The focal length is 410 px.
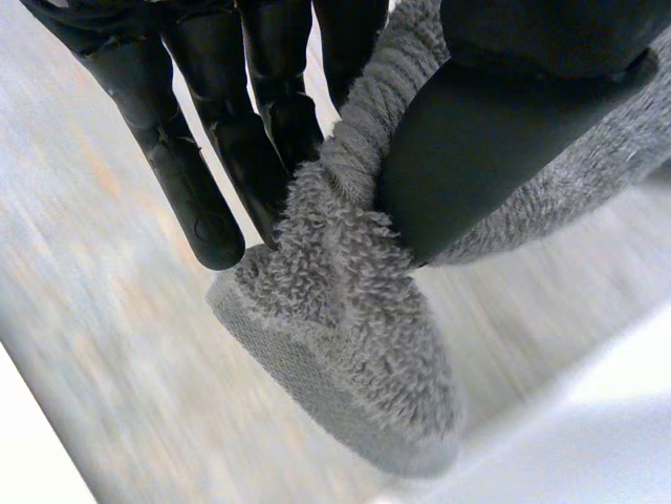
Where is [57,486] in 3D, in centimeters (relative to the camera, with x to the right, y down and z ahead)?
(-33.7, 27.9, 49.2)

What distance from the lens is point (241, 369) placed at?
0.564m

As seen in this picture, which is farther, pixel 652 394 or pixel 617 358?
pixel 617 358

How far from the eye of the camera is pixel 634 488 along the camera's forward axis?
382mm

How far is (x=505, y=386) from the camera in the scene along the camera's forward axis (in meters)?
0.590

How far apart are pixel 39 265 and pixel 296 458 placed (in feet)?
1.429

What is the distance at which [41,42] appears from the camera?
0.550 metres

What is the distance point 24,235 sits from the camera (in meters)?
0.547

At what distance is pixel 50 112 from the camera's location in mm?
551

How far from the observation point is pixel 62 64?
55.2 centimetres

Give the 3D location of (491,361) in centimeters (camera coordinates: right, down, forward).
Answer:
(22.3, 15.3, 59.0)

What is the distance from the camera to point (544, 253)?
0.602 metres

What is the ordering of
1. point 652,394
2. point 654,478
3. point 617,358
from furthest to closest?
1. point 617,358
2. point 652,394
3. point 654,478

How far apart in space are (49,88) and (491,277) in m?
0.665

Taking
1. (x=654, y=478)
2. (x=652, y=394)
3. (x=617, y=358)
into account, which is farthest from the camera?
(x=617, y=358)

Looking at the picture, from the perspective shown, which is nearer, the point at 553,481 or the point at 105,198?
the point at 553,481

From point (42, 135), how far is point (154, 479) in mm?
487

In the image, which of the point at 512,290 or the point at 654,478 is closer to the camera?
the point at 654,478

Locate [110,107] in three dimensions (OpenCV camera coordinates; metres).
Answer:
(-0.308, -0.201, 0.556)

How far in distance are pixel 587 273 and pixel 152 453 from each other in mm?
668

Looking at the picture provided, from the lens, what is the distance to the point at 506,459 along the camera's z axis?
20.36 inches

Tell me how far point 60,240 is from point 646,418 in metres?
0.750

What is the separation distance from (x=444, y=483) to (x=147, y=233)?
52.2 centimetres
